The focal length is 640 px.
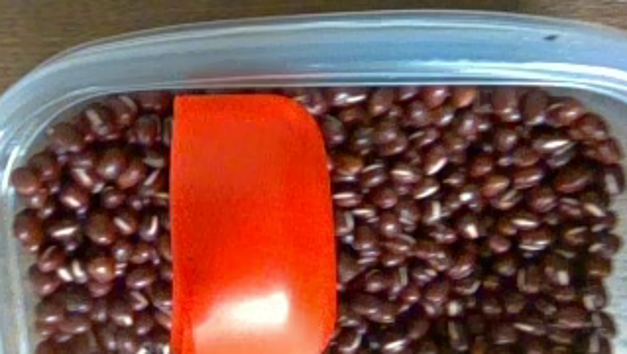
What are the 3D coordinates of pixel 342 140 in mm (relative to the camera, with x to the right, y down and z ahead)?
(6, -9, 156)

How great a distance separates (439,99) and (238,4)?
0.067 metres

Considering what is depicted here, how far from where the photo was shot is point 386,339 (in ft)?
0.568

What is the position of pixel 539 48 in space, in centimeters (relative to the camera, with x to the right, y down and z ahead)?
(3.7, -2.2, 11.5)

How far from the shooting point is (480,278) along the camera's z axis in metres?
0.177

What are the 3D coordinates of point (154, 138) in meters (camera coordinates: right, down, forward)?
(-0.036, -0.009, 0.139)

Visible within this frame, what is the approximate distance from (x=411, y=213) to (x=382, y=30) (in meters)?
0.059

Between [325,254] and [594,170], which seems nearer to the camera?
[325,254]

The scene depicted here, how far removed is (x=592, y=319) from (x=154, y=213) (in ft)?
0.354

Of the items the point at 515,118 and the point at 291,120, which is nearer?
the point at 291,120

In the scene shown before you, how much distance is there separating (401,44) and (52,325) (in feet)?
0.337

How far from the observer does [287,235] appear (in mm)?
110

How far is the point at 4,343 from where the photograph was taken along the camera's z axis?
0.457 ft

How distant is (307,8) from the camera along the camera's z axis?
0.615 feet

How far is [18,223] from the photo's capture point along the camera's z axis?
136mm

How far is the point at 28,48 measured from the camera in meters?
0.194

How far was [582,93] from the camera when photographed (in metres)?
0.151

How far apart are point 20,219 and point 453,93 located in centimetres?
10.5

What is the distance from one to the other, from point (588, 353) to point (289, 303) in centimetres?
9.4

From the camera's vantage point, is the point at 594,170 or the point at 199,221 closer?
the point at 199,221

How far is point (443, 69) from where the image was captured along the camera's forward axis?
12.1 centimetres
